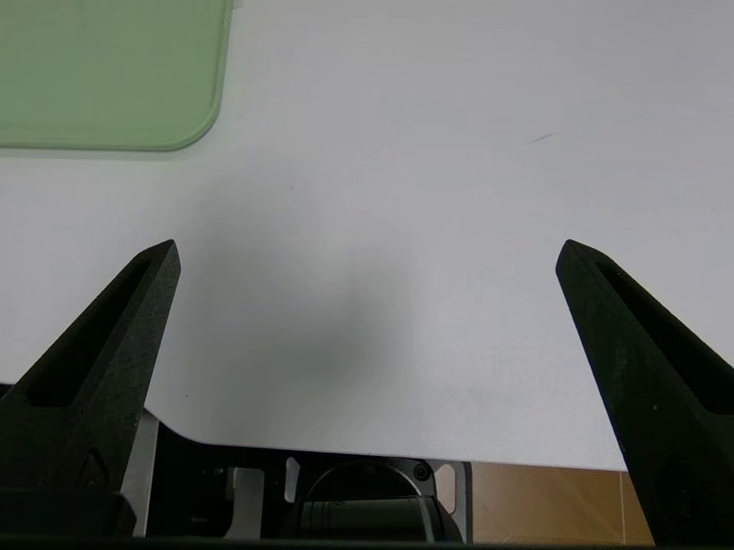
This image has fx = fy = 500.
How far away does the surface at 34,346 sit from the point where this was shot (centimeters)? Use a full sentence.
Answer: The camera sees the surface at 34,346 at a depth of 26.8 centimeters.
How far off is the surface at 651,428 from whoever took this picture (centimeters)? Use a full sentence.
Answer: The range from the camera to the surface at 651,428 is 8.7 centimeters.
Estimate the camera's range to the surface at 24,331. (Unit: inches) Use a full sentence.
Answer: The estimated depth of the surface at 24,331 from the camera is 10.6 inches.
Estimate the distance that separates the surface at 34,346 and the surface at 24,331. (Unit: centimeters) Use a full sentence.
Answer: A string stretched from the surface at 34,346 to the surface at 24,331 would measure 1.0 centimeters.
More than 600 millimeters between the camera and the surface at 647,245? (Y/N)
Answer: N.
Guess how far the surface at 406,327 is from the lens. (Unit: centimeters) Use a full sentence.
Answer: The depth of the surface at 406,327 is 27.9 centimeters.
